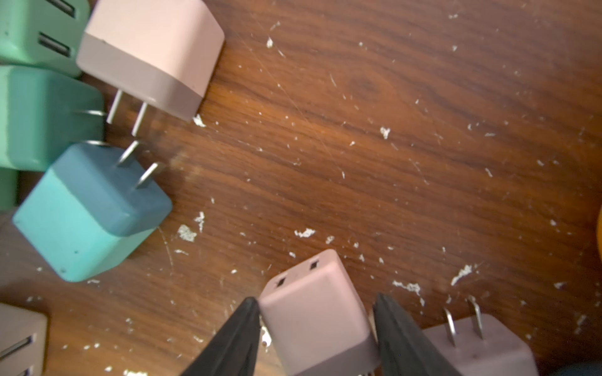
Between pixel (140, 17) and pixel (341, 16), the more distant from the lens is pixel (341, 16).
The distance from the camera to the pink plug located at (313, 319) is 82 millimetres.
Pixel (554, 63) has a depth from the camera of 113 millimetres.
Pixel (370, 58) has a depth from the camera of 117 millimetres.
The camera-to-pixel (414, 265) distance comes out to 115 millimetres.
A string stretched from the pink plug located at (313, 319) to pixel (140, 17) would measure 139 millimetres.
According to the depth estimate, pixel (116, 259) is 107 millimetres from the camera.
